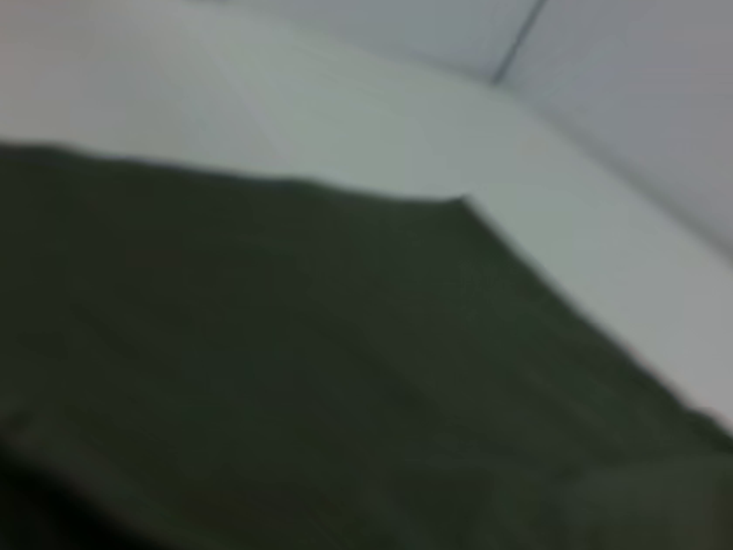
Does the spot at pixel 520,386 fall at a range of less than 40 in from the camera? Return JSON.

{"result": true}

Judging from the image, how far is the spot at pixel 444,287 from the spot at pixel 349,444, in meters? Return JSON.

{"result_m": 0.182}

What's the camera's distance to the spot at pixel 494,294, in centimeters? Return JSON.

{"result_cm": 60.3}

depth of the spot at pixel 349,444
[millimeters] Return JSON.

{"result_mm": 411}

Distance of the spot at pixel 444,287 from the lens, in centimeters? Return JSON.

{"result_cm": 57.7}

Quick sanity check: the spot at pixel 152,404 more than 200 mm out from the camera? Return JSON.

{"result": true}

